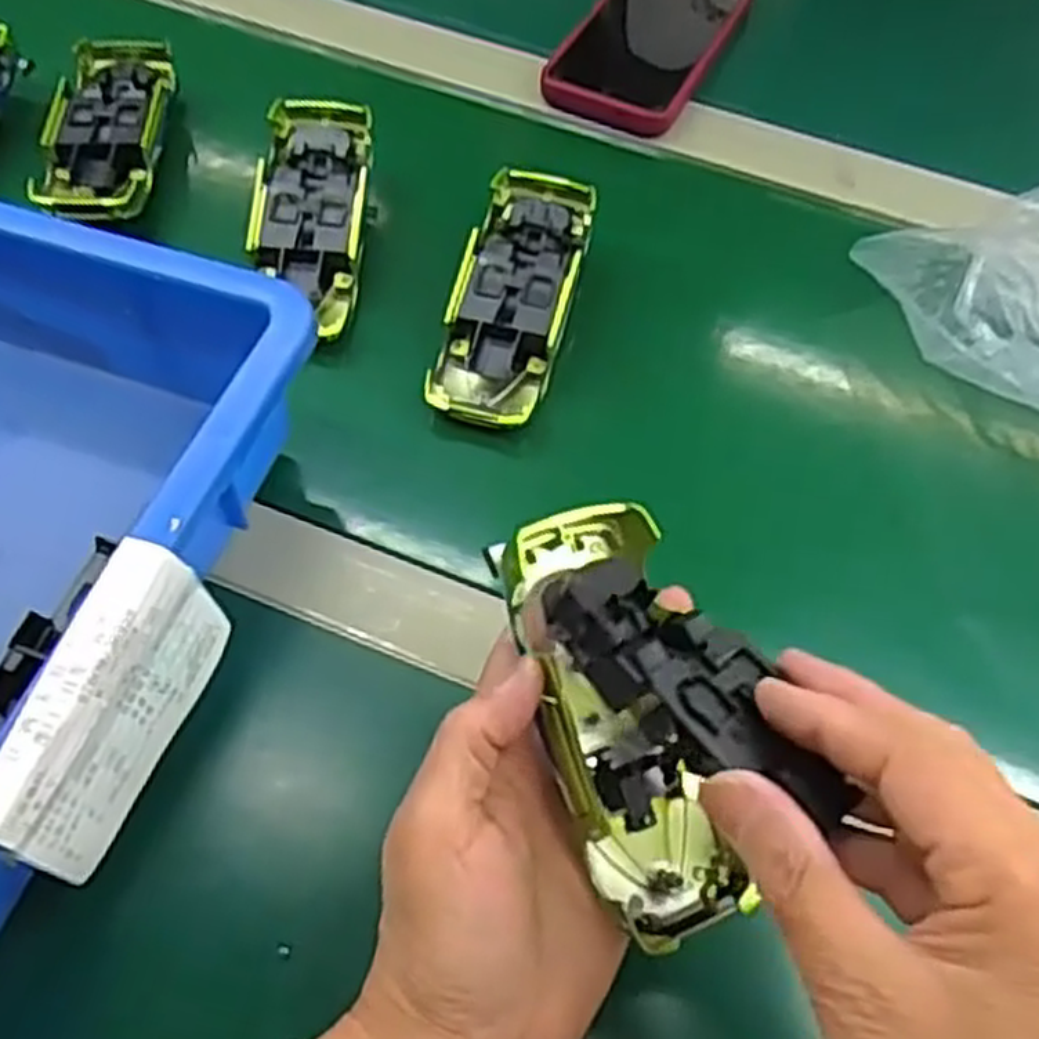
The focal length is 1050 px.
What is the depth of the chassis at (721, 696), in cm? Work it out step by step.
Edges: (552, 581), (852, 809)
Physical size ≈ 10.6 cm
Size in pixels = √((852 - 552)² + (809 - 581)²) = 377 px
Depth = focal length × physical size / size in pixels = 1050 × 10.6 / 377 = 29.5 cm
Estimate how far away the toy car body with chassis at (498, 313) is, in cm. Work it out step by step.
Edges: (546, 174), (474, 425)
Physical size ≈ 12.5 cm
Size in pixels = √((546 - 474)² + (425 - 174)²) = 261 px
Depth = focal length × physical size / size in pixels = 1050 × 12.5 / 261 = 50.3 cm
